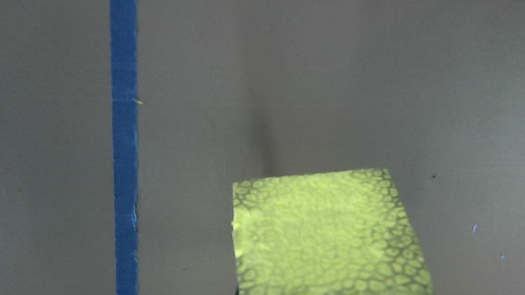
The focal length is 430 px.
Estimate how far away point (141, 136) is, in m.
0.19
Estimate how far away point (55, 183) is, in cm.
18.7
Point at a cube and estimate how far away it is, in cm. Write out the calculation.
Pixel: (326, 257)
Opposite edges: (236, 280), (425, 264)
Span in the image = sqrt((425 - 236)^2 + (280 - 264)^2) = 190 px
Physical span: about 5.7 cm
Depth = focal length * physical span / span in the image = 430 * 5.7 / 190 = 12.9 cm
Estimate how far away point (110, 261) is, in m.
0.20
